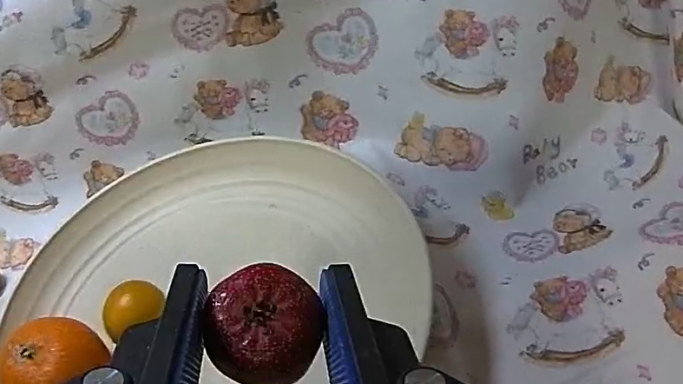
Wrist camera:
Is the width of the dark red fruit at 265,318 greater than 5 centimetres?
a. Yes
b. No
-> b
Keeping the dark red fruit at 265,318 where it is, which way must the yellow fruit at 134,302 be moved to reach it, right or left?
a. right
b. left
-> a
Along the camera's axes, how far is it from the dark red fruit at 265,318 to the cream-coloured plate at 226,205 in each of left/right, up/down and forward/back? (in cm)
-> Left by 1.8 centimetres, up by 0.6 centimetres, forward by 15.6 centimetres.
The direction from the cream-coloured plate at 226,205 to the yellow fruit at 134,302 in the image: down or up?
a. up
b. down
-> b
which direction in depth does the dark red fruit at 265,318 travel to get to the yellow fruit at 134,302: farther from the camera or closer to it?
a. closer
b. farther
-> b
